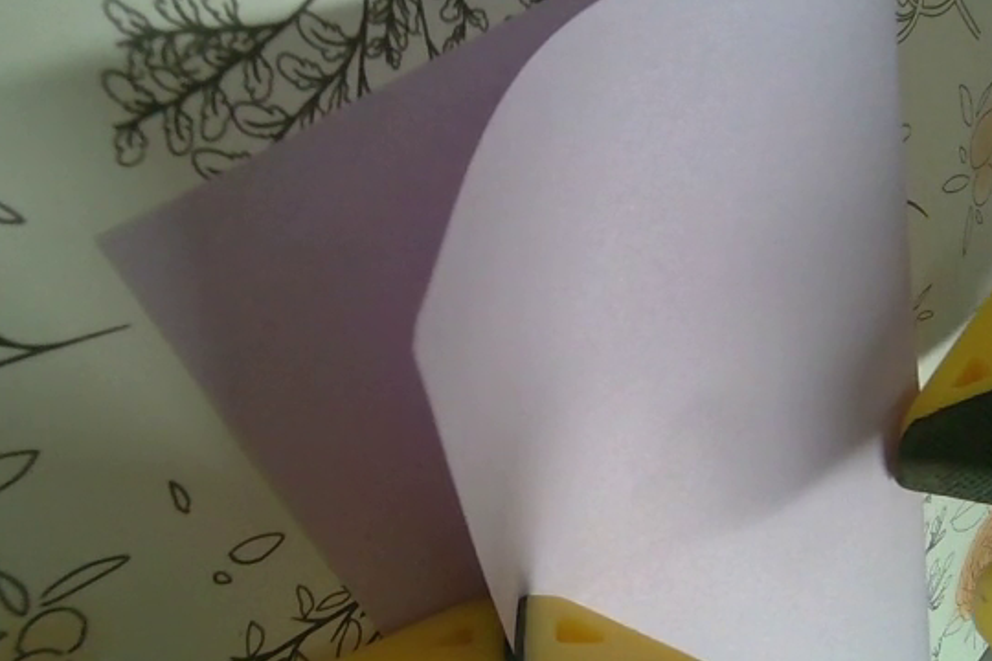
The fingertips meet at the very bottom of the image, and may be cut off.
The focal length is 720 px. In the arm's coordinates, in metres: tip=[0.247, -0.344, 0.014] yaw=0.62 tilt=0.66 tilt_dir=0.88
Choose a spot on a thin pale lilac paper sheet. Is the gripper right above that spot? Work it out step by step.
Thin pale lilac paper sheet: at (667, 351)
Going straight down, the gripper lands at: (509, 633)
Error right in the image ≈ 0.027 m
Error up in the image ≈ 0.034 m
Image right, in the arm's axes = (cos(yaw), sin(yaw)) = (cos(0.62), sin(0.62)) = (0.814, 0.581)
Image up, in the arm's axes = (-sin(yaw), cos(yaw)) = (-0.581, 0.814)
Move = error right * image right + error up * image up = 0.027 * (0.814, 0.581) + 0.034 * (-0.581, 0.814) = (0.002, 0.043) m
New position = tip + move = (0.247, -0.344) + (0.002, 0.043) = (0.249, -0.301) m
Length of the move = sqrt(0.002^2 + 0.043^2) = 0.043 m
Lined up (within 0.02 m)? 0.043 >= 0.02, so no
